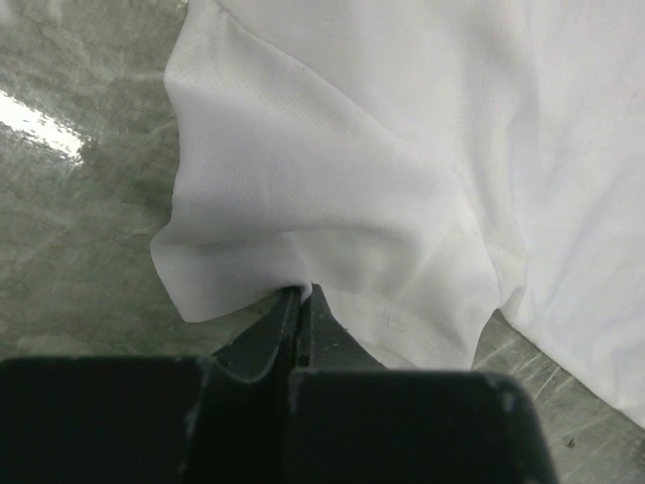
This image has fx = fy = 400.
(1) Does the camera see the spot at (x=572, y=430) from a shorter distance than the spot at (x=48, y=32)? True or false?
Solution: False.
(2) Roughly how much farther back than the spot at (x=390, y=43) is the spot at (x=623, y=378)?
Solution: 16.1 centimeters.
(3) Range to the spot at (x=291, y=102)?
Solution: 12.6 centimeters.
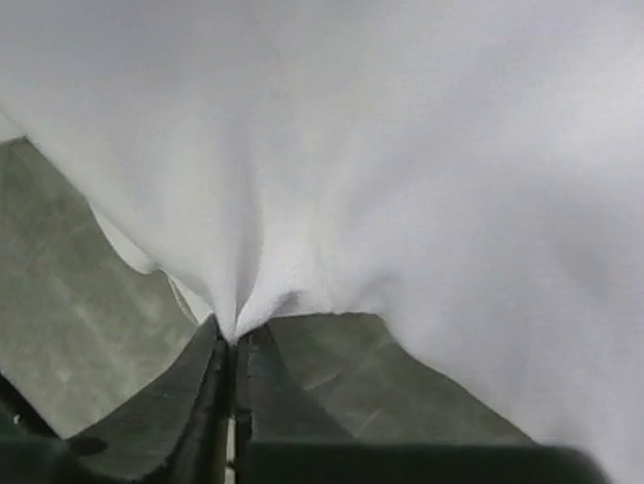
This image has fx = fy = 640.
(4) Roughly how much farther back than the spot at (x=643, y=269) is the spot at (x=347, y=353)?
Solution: 2.3 centimeters.
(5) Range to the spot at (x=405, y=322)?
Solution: 13.9 centimeters.
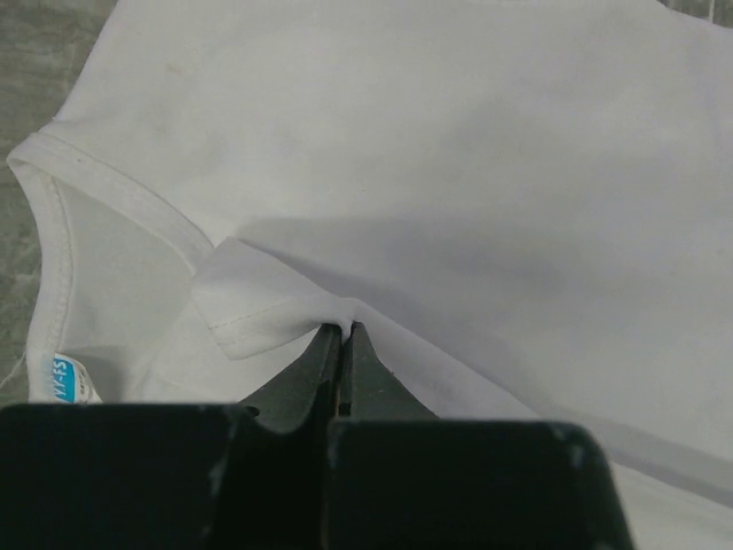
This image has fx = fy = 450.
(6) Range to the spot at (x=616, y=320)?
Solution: 22.1 centimeters.
